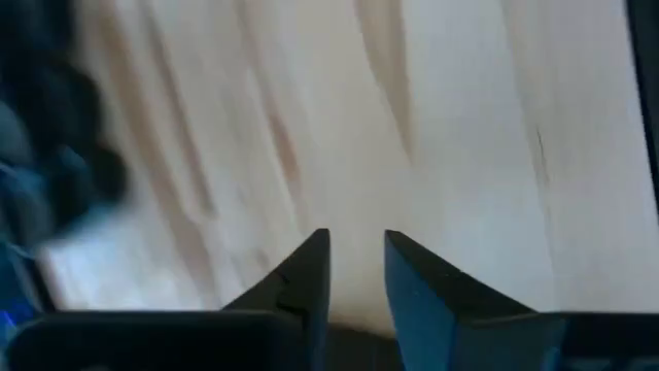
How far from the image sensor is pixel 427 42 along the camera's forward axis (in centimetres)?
20.0

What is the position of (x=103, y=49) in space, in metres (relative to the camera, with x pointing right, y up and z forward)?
(-0.218, 0.132, 0.314)

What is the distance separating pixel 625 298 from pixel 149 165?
0.389 meters

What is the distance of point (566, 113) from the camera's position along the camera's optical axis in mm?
180

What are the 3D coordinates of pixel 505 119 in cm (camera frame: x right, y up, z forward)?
(10.1, 4.1, 19.3)

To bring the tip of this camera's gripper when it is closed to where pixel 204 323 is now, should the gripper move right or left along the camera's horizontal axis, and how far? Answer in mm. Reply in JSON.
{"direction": "left", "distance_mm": 23}

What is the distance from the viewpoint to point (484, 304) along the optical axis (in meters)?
0.060

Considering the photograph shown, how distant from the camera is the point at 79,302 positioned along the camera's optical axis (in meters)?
0.468

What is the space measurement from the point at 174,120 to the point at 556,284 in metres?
0.322

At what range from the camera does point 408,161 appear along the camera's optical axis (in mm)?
224

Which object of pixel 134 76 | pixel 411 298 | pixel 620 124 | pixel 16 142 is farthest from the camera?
pixel 16 142

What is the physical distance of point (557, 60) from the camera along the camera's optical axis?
17.6cm

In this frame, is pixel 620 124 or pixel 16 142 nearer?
pixel 620 124

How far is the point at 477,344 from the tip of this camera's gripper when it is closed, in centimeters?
5.9

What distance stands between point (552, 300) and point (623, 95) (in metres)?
0.126

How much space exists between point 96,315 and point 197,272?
0.340 m

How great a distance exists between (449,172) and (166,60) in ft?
0.824

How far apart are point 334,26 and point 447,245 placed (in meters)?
0.166

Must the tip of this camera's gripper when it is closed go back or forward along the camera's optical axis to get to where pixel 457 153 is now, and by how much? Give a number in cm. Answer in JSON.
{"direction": "forward", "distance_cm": 10.0}

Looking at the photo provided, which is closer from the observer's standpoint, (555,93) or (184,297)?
(555,93)

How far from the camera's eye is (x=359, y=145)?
0.235m

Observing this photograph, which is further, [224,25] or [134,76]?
[134,76]

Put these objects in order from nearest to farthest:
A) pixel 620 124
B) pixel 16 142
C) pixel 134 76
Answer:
pixel 620 124 < pixel 134 76 < pixel 16 142

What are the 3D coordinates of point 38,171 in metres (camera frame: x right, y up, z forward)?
(-0.315, 0.019, 0.354)

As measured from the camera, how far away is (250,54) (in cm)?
25.1

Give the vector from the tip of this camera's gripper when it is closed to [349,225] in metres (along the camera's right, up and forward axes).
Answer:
(0.003, -0.009, 0.146)

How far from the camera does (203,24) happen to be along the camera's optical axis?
0.857ft
